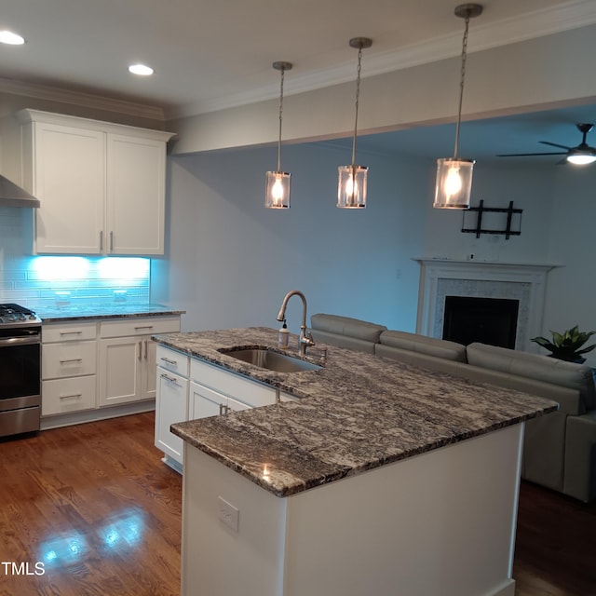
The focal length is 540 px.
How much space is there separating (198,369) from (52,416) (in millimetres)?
1765

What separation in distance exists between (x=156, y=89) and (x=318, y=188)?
8.33 feet

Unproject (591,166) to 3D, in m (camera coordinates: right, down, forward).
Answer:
(3.70, -1.66, 6.82)

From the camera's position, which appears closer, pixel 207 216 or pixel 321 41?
pixel 321 41

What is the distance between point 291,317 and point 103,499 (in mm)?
3350

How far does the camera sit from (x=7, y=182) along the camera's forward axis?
154 inches

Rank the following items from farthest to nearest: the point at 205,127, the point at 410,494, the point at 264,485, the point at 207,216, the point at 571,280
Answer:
the point at 571,280 > the point at 207,216 > the point at 205,127 > the point at 410,494 > the point at 264,485

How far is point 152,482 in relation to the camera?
339 centimetres

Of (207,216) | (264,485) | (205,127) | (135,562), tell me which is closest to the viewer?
(264,485)

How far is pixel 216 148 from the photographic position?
14.8 ft

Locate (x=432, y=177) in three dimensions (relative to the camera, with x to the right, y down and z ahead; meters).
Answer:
(1.87, -1.67, 7.52)

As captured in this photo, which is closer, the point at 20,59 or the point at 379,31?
the point at 379,31

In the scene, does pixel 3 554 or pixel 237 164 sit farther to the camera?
pixel 237 164

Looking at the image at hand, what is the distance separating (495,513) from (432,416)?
0.55 m

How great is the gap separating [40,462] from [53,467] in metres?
0.13

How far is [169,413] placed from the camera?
11.4 feet

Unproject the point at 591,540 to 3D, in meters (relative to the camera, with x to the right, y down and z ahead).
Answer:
(1.59, 1.32, 2.94)

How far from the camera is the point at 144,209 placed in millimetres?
4734

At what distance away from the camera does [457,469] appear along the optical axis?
2.05 metres

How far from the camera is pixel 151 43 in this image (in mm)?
3125

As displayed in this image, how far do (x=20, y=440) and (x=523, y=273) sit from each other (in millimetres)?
6243

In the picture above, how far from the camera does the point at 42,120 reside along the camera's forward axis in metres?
4.09

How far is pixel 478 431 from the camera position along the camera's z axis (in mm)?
1974
